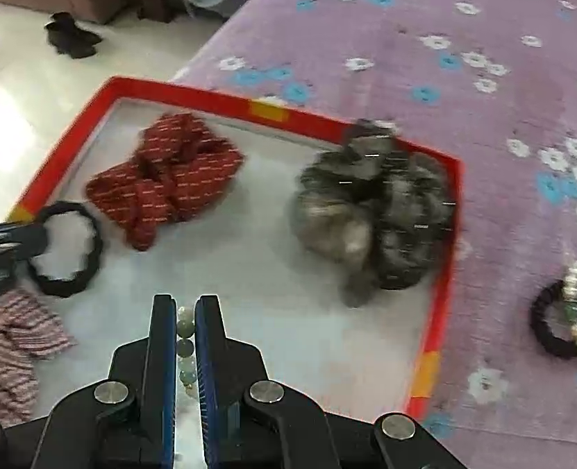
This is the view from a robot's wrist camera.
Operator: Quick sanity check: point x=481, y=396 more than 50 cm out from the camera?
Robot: no
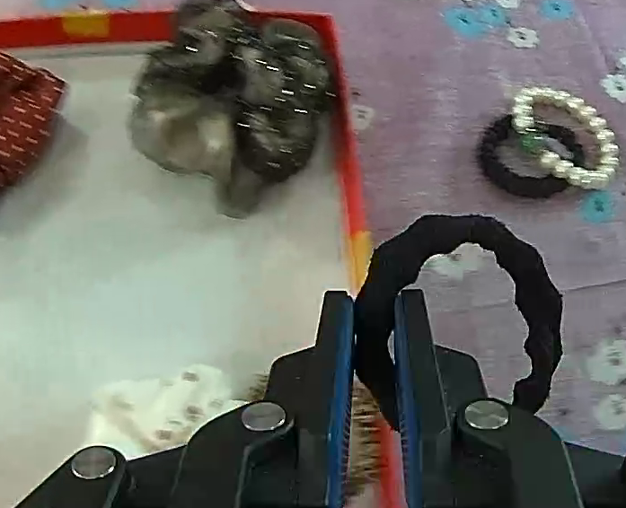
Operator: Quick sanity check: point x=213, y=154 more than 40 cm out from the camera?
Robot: no
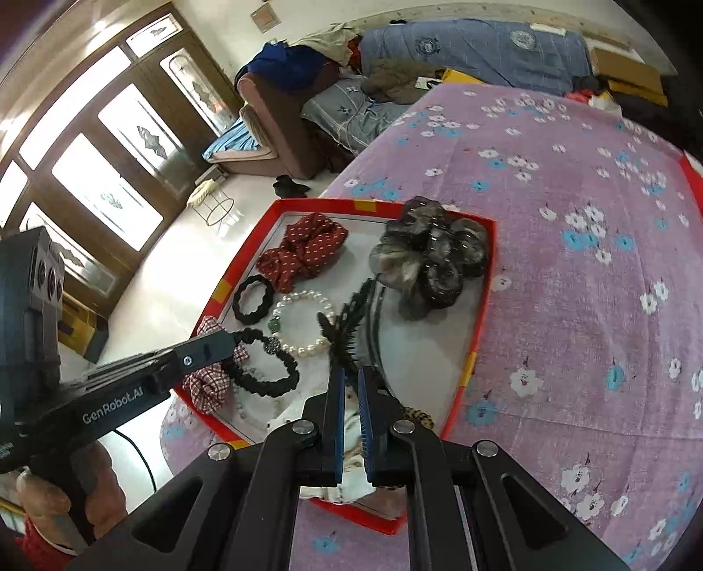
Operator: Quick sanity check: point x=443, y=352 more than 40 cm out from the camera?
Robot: no
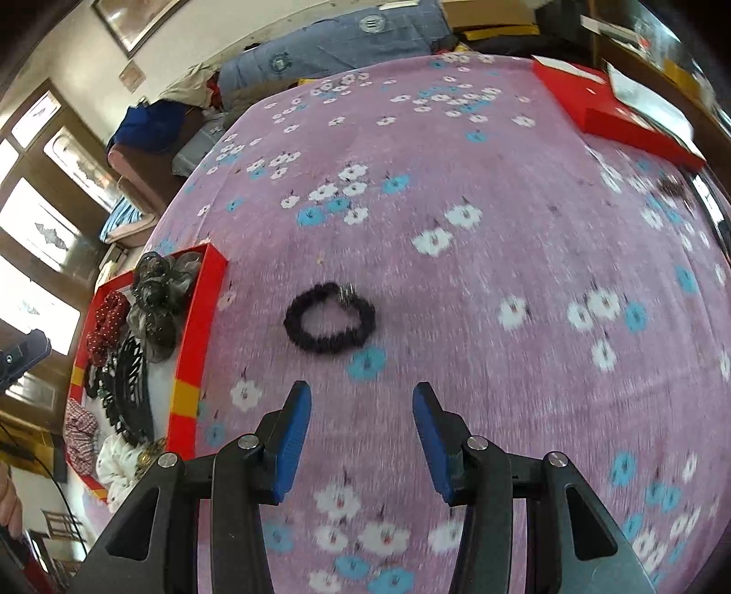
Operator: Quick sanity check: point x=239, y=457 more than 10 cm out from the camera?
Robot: no
